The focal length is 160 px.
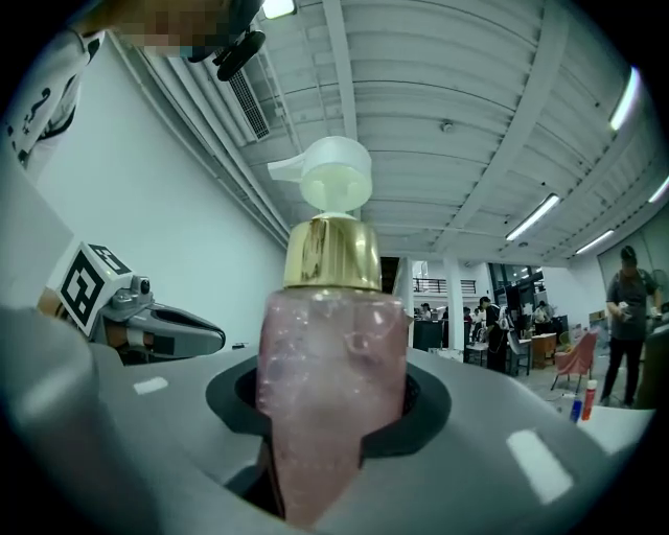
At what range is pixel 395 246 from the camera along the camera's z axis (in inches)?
130.13

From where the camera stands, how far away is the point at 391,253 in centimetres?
320.0

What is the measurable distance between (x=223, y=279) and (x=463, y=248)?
4.47m

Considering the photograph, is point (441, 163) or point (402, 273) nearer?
point (441, 163)

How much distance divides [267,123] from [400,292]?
3.80 m

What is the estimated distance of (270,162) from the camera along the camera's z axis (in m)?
1.70

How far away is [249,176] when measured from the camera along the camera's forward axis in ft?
5.00

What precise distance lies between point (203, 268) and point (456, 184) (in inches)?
128.06

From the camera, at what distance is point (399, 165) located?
5.163 feet

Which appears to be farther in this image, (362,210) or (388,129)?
(362,210)

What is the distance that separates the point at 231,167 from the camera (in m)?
1.40

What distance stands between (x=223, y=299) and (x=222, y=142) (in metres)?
1.84

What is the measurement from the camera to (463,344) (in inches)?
87.51

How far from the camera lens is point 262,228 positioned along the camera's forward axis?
2653mm

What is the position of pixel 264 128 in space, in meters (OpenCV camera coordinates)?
(-0.638, -1.277, 1.134)

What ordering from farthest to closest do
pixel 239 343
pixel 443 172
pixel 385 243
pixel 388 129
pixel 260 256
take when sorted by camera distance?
pixel 385 243 > pixel 260 256 > pixel 239 343 > pixel 443 172 > pixel 388 129

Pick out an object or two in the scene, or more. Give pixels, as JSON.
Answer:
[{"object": "pink pump bottle", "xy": [332, 397]}]

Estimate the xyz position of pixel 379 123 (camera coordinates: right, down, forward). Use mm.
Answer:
(438, -1327, 1165)
